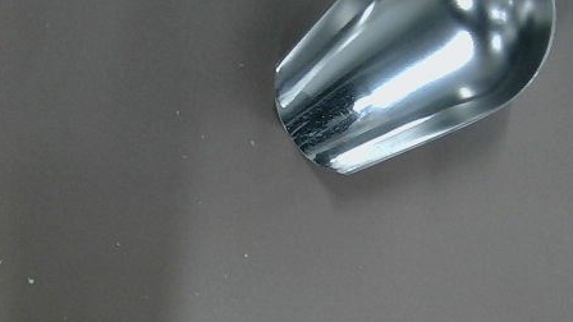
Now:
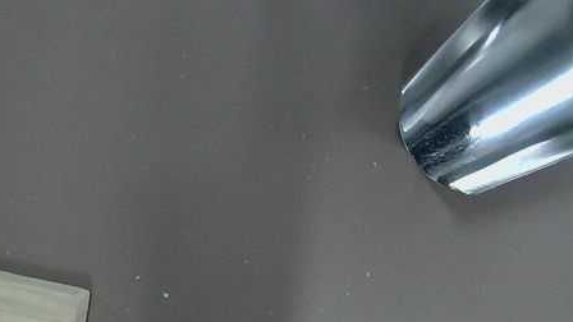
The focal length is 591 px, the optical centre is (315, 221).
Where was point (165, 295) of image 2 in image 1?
[30, 281]
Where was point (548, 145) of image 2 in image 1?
[421, 124]
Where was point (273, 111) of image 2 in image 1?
[145, 86]
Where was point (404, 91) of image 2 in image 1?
[281, 66]
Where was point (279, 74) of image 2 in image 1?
[152, 48]
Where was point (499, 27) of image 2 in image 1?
[373, 5]
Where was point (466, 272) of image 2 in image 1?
[344, 252]
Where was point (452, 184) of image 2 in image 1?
[328, 164]
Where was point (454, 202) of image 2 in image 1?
[331, 182]
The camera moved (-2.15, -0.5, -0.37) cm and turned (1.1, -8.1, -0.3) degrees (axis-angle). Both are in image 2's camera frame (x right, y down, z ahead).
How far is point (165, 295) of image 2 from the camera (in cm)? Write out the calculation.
Match in image 1: (30, 281)
Lens distortion: small
Corrected for the turn = (30, 281) rotated by (-1.1, 8.1, 0.3) degrees = (126, 288)
Parallax in x = 126 - 165 = -39 px
Pixels from centre = 126 - 315 = -189 px
Depth = (focal length · move right - pixels from centre · move ahead) / parallax = (591 · (-2.15) - (-189) · (-0.37)) / (-39) = (-1270.65 - 69.93) / (-39) = -1340.58 / (-39) = 34.4 cm
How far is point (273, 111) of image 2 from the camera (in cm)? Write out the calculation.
Match in image 1: (145, 86)
Lens distortion: small
Corrected for the turn = (145, 86) rotated by (-1.1, 8.1, 0.3) degrees = (234, 101)
Parallax in x = 234 - 273 = -39 px
Pixels from centre = 234 - 315 = -81 px
Depth = (focal length · move right - pixels from centre · move ahead) / parallax = (591 · (-2.15) - (-81) · (-0.37)) / (-39) = (-1270.65 - 29.97) / (-39) = -1300.62 / (-39) = 33.3 cm
